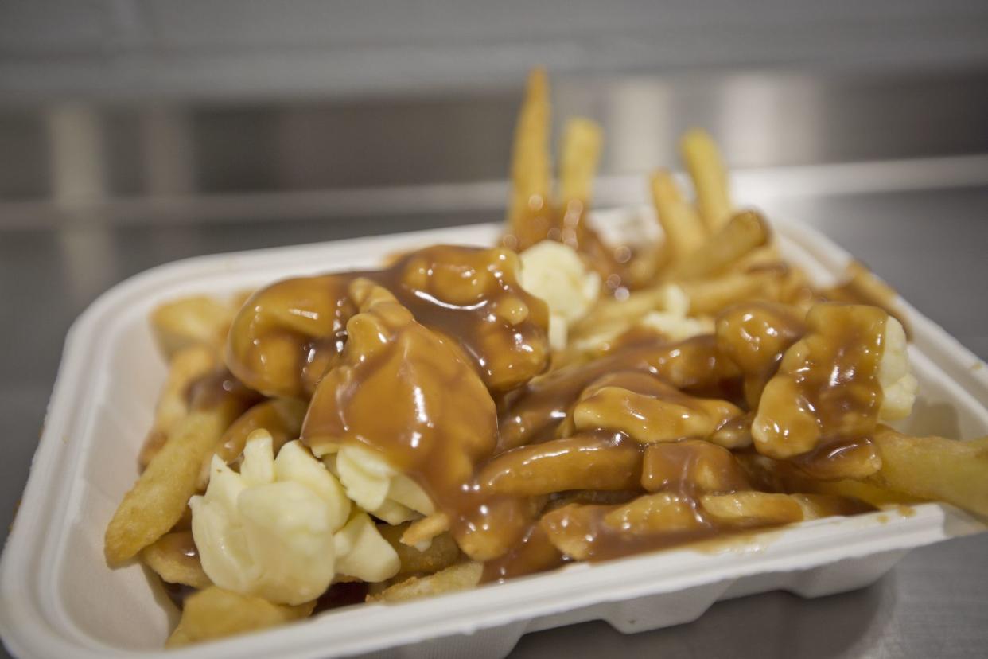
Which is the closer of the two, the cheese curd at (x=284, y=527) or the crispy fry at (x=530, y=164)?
The cheese curd is closest.

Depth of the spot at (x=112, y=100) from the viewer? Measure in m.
Roughly 0.442 m from the viewpoint.

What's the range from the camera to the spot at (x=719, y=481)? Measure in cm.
The depth is 23.9 cm.

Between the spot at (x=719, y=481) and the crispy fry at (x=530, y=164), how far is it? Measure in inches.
approx 4.8 in

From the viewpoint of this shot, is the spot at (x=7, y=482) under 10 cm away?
No.

